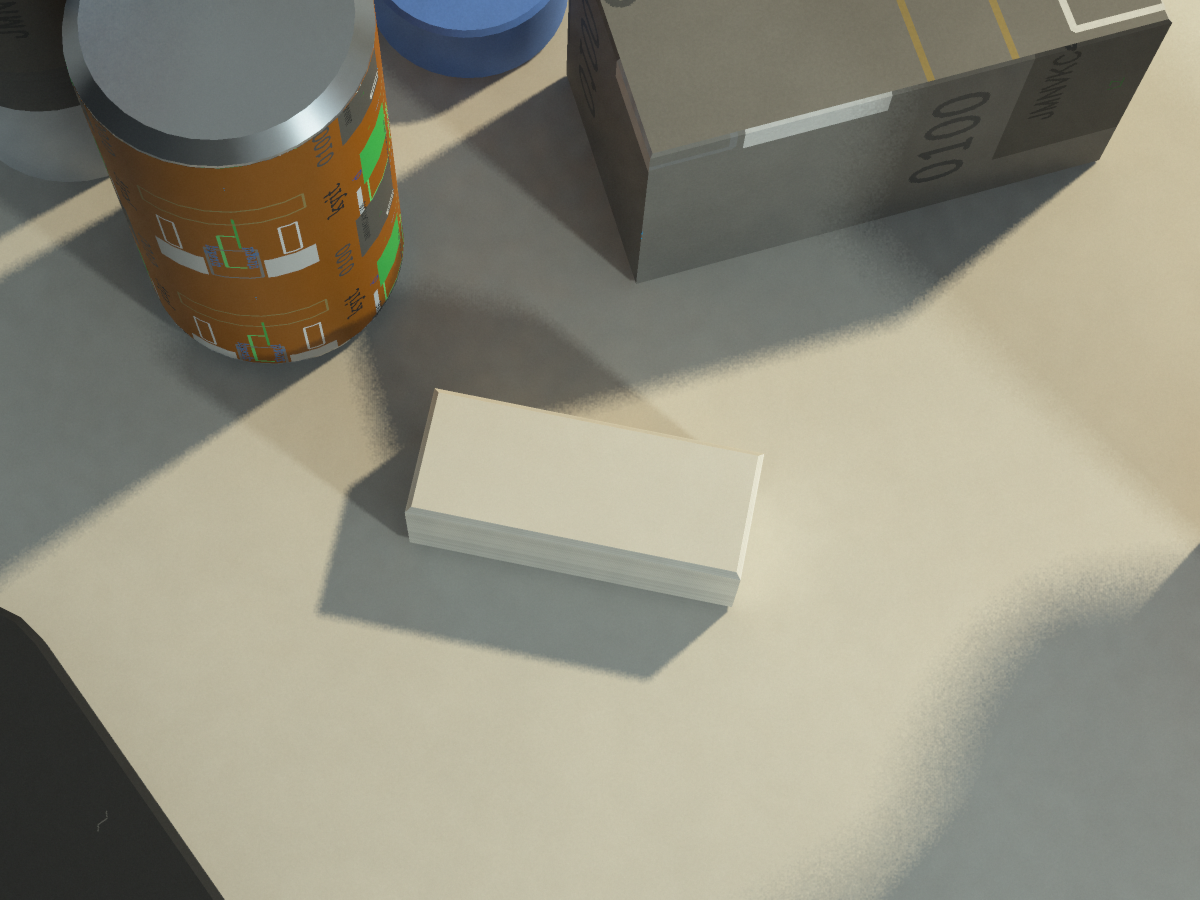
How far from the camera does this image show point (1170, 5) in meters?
0.623

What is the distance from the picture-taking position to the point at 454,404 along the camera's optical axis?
55.0 centimetres

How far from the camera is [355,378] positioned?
581mm

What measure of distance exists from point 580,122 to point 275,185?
0.467ft

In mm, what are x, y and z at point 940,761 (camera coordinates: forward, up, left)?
(553, -76, -83)

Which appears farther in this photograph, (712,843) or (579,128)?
(579,128)

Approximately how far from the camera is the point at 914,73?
0.530 meters

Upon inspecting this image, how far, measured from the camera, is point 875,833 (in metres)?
0.547

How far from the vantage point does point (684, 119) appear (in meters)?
0.524

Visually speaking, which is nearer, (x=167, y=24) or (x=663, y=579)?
(x=167, y=24)

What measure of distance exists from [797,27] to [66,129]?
18.5 centimetres

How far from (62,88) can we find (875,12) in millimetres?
196

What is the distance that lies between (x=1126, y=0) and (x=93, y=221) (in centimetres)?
26.7

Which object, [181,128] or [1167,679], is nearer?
[181,128]

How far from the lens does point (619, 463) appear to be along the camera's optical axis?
54.6cm

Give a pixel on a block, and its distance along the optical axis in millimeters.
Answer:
(583,497), 543 millimeters

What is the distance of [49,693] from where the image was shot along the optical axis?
1.777 ft

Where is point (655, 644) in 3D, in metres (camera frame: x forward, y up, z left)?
(0.560, -0.048, -0.014)
